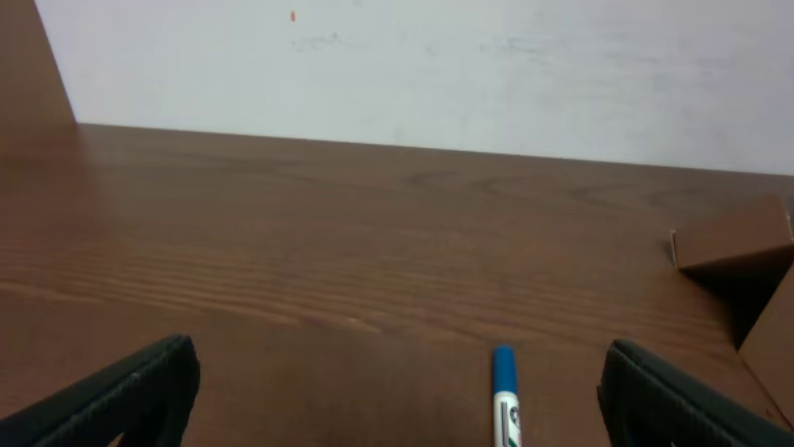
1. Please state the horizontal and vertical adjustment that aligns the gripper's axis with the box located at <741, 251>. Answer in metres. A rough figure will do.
right by 0.26 metres, then down by 0.10 metres
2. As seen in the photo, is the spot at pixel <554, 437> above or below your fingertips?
below
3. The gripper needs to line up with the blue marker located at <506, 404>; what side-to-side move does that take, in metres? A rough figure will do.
right by 0.07 metres
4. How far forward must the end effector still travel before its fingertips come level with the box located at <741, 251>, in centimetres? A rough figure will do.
21 centimetres
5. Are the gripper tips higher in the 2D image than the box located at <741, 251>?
no
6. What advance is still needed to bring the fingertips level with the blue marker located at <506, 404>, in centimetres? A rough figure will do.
11 centimetres
